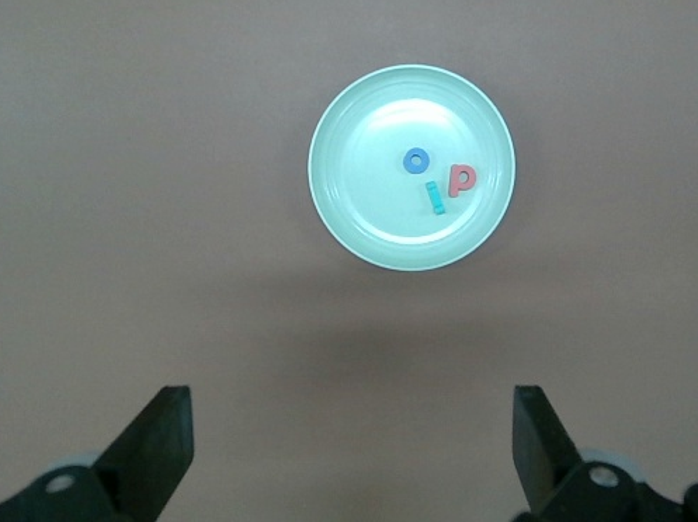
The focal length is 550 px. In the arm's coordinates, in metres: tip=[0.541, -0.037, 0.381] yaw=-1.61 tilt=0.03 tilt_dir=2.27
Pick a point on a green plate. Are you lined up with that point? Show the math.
Green plate: pixel (364, 208)
Where the gripper would land: (389, 211)
Gap right in the picture: about -0.024 m
Gap up in the picture: about 0.003 m
Picture right, in the arm's axes = (cos(yaw), sin(yaw)) = (cos(-1.61), sin(-1.61)) = (-0.039, -0.999)
Picture up, in the arm's axes = (-sin(yaw), cos(yaw)) = (0.999, -0.039)
Move = gap right * picture right + gap up * picture up = -0.024 * (-0.039, -0.999) + 0.003 * (0.999, -0.039) = (0.004, 0.024) m
Goal = tip + move = (0.541, -0.037) + (0.004, 0.024) = (0.545, -0.013) m
Length of the move = sqrt(0.004^2 + 0.024^2) = 0.024 m
Lined up (within 0.02 m)? 0.024 >= 0.02, so no
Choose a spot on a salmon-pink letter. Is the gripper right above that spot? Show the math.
Salmon-pink letter: pixel (461, 180)
Where the gripper would land: (389, 211)
Gap right in the picture: about 0.072 m
Gap up in the picture: about 0.030 m
Picture right, in the arm's axes = (cos(yaw), sin(yaw)) = (cos(-1.61), sin(-1.61)) = (-0.039, -0.999)
Picture up, in the arm's axes = (-sin(yaw), cos(yaw)) = (0.999, -0.039)
Move = gap right * picture right + gap up * picture up = 0.072 * (-0.039, -0.999) + 0.030 * (0.999, -0.039) = (0.027, -0.073) m
Goal = tip + move = (0.541, -0.037) + (0.027, -0.073) = (0.568, -0.110) m
Length of the move = sqrt(0.027^2 + (-0.073)^2) = 0.078 m
Lined up (within 0.02 m)? 0.078 >= 0.02, so no
